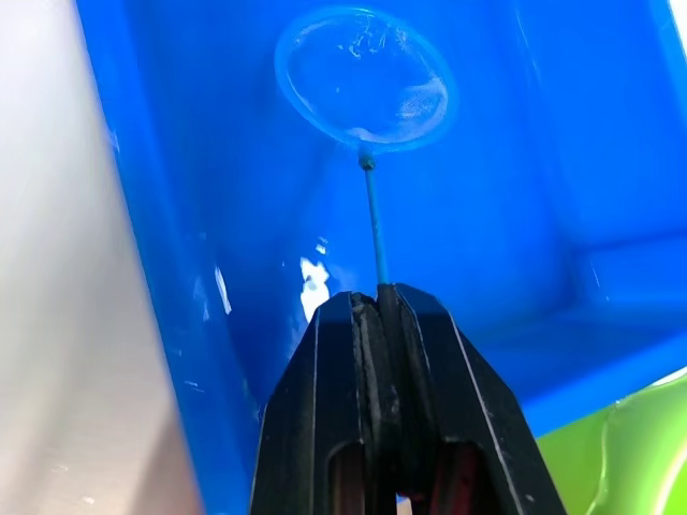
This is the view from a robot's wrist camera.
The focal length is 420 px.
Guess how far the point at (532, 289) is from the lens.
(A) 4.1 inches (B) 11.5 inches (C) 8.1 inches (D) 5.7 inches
(C)
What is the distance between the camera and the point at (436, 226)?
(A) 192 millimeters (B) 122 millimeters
(A)
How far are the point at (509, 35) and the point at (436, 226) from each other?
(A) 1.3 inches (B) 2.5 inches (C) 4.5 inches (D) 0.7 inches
(C)
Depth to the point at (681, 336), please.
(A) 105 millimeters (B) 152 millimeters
(B)
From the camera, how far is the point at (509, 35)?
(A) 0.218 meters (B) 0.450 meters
(A)
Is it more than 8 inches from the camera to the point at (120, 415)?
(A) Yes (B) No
(B)
